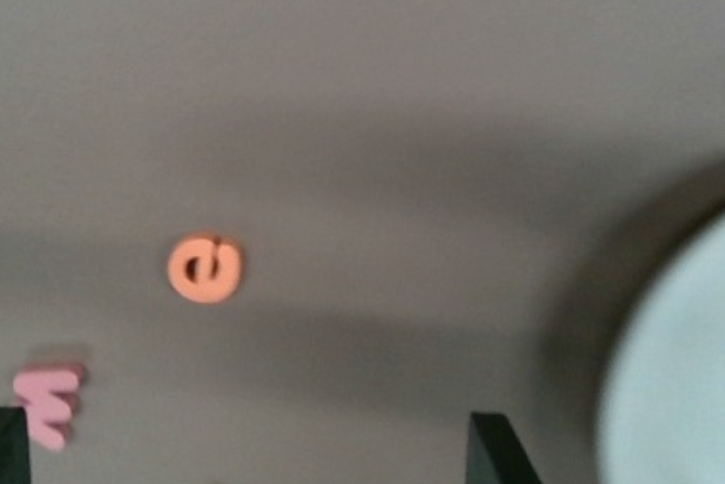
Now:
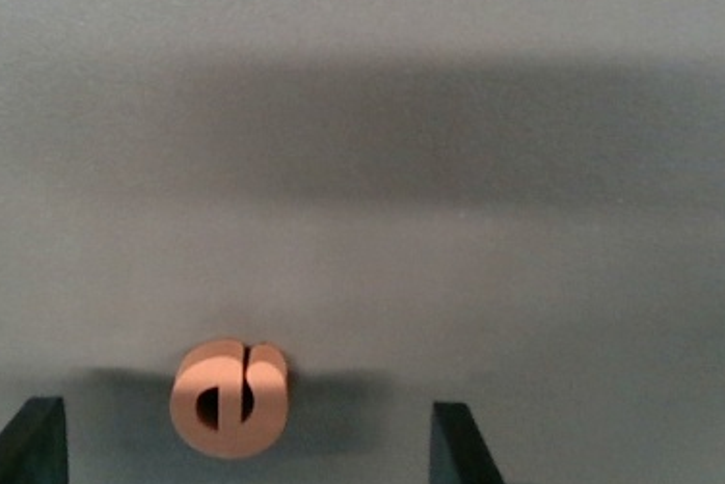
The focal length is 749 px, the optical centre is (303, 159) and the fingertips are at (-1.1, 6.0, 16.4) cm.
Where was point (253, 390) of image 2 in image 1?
[218, 260]
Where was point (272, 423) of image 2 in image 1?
[229, 281]
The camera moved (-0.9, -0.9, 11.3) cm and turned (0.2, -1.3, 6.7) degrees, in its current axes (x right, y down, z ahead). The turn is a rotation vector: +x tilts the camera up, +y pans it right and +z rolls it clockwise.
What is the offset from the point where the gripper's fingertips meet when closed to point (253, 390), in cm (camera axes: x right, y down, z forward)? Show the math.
Match in image 1: (218, 260)
Lens distortion: small
Without the rotation = (218, 260) rotated by (-0.2, 1.3, -6.7) degrees = (248, 271)
Disparity in y = 271 - 390 = -119 px
Pixels from centre = 271 - 159 = 112 px
Depth = (focal length * move down - pixels from centre * move ahead) / disparity = (749 * (-0.9) - 112 * 11.3) / (-119) = (-674.1 - 1265.6) / (-119) = -1939.7 / (-119) = 16.3 cm
Right of the camera = (x - centre x) * depth / focal length = (253 - 303) * 16.3 / 749 = -1.1 cm
Down from the camera = (y - centre y) * depth / focal length = (390 - 159) * 16.3 / 749 = 5.0 cm
Offset = (right, down, depth) - fingertips = (-1.1, 5.0, 16.3) - (-1.1, 6.0, 16.4) = (0.0, -1.0, -0.1) cm
Would the fingertips close on that exact spot? yes
